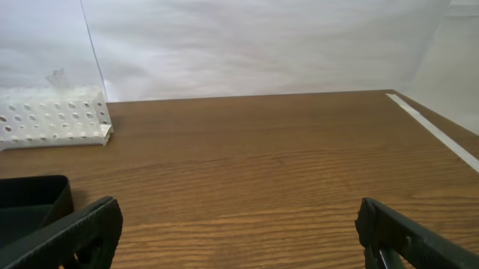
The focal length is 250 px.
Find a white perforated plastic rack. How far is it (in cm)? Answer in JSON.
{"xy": [52, 116], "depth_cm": 40.8}
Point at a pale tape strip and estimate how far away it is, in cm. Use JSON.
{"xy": [465, 155], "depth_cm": 43.9}
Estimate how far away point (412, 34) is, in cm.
62.8
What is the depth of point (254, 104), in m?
0.601
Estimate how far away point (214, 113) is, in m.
0.562
